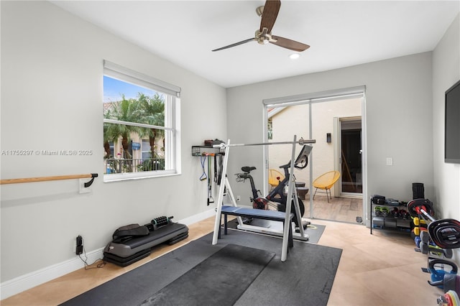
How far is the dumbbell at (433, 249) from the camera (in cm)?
245.5
